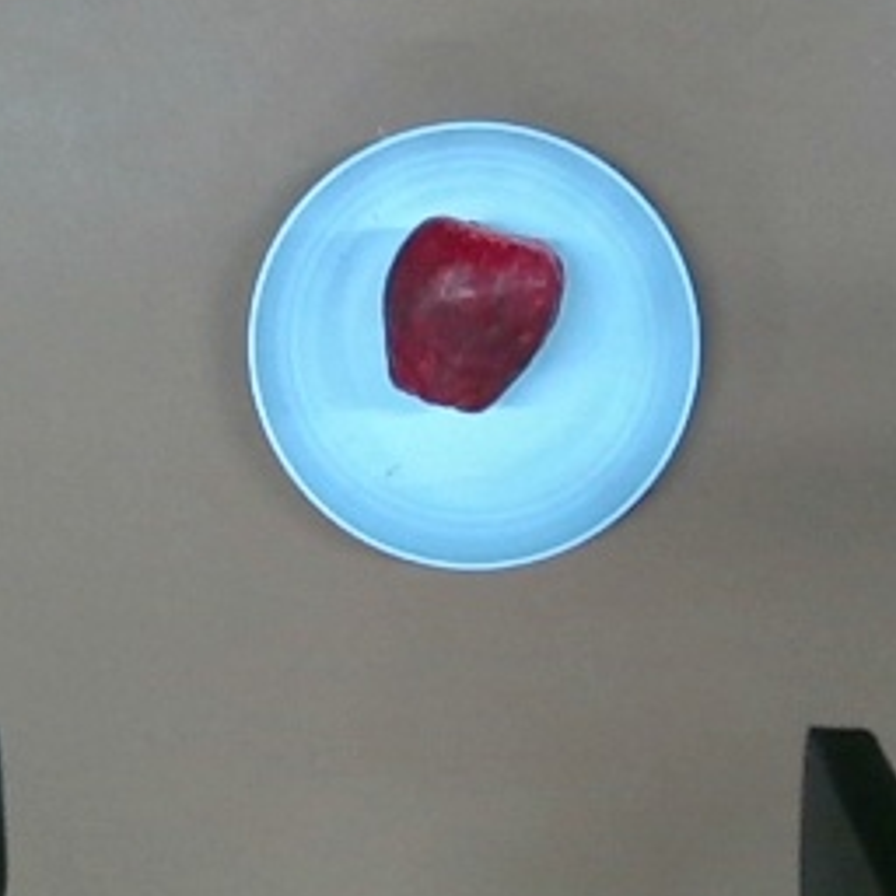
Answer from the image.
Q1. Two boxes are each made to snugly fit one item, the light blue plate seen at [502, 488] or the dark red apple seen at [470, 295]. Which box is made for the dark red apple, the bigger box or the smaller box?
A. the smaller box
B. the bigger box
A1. A. the smaller box

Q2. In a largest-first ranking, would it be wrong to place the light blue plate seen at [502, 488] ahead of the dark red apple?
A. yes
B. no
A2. B. no

